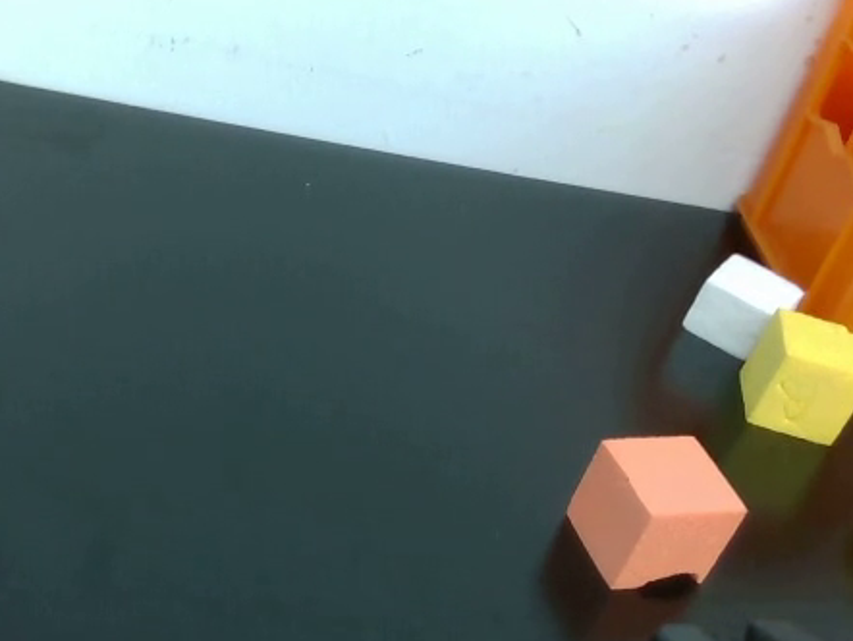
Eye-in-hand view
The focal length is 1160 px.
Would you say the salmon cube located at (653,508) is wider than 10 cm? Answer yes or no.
No

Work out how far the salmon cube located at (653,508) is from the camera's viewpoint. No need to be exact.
I'd estimate 39 cm.

